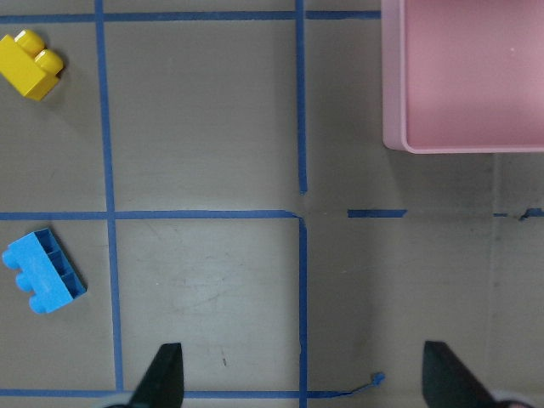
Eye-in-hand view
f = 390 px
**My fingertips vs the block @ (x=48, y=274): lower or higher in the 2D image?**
lower

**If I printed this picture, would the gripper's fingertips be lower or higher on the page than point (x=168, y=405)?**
higher

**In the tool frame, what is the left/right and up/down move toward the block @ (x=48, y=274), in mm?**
286 mm to the left, 59 mm down

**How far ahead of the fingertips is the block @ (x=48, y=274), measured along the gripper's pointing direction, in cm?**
30.4 cm

